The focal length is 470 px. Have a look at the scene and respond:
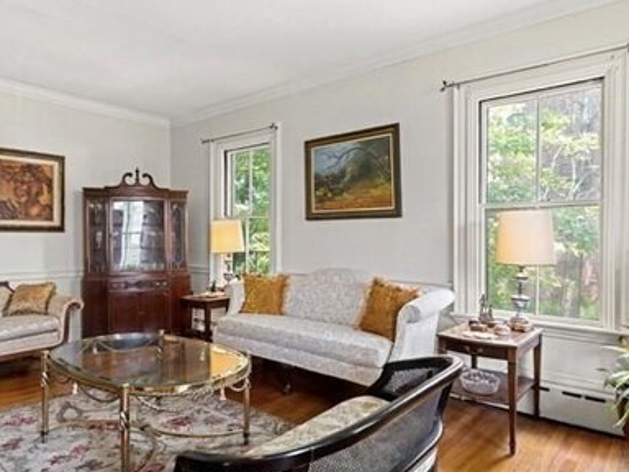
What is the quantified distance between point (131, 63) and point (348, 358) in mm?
3020

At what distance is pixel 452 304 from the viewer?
3562mm

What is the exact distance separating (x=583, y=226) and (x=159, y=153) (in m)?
4.65

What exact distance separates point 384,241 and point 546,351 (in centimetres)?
144

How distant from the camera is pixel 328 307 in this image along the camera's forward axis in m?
3.84

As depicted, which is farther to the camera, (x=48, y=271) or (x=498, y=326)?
(x=48, y=271)

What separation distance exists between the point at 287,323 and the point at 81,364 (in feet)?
5.31

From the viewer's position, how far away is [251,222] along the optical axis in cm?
514

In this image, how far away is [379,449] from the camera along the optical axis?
1.47 meters

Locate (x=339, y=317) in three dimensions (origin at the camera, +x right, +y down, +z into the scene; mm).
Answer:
(194, 651, 3745)

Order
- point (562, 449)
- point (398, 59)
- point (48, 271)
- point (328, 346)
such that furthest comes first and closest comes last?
point (48, 271) → point (398, 59) → point (328, 346) → point (562, 449)

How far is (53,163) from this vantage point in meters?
4.74

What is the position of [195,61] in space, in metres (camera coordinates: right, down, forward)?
(-1.02, -1.48, 3.99)

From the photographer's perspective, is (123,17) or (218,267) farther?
(218,267)

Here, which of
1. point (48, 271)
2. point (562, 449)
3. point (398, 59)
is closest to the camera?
point (562, 449)

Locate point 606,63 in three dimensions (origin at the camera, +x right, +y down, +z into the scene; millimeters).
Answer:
(1759, -1040, 3012)

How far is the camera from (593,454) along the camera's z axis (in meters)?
2.64

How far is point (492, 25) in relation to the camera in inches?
134

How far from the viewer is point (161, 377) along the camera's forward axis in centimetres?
231

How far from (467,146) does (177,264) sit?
3218mm

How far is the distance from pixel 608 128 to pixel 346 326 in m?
2.13

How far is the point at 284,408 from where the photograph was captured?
3.26 m

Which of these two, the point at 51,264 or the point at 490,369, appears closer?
the point at 490,369
